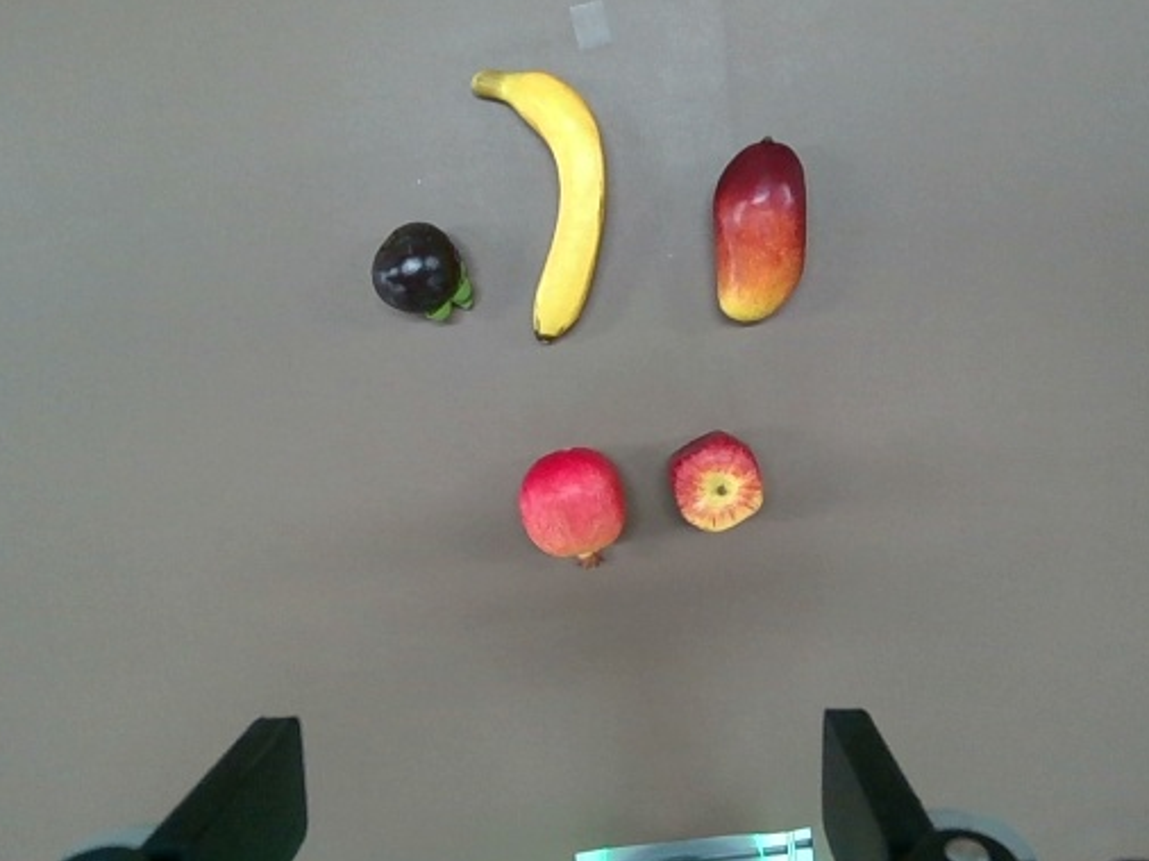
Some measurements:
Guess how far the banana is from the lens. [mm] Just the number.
597

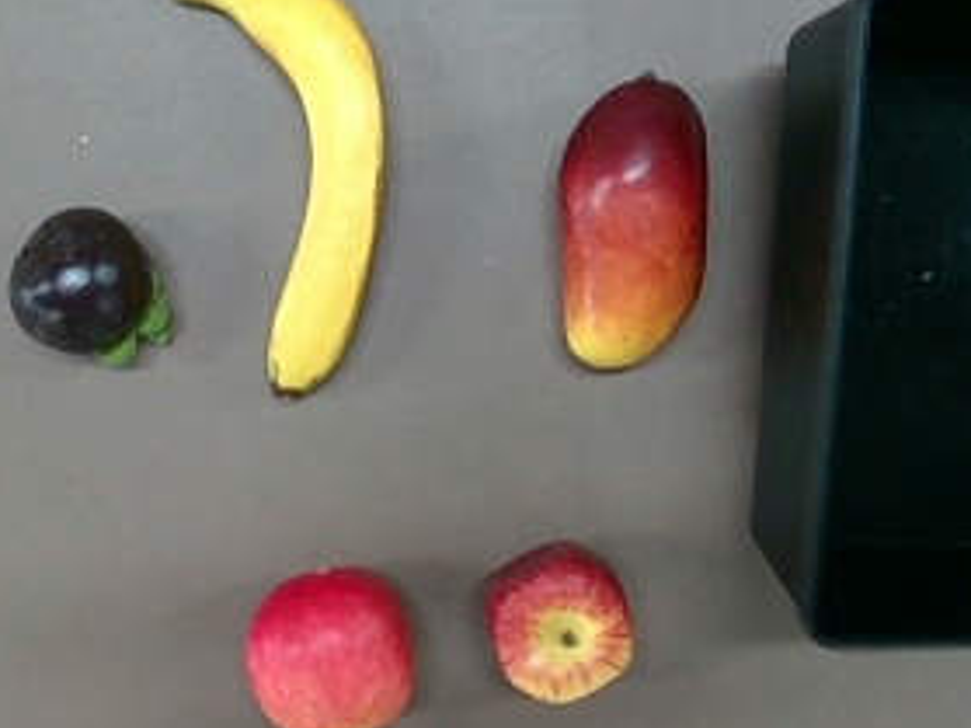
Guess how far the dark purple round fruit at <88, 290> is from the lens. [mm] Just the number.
563

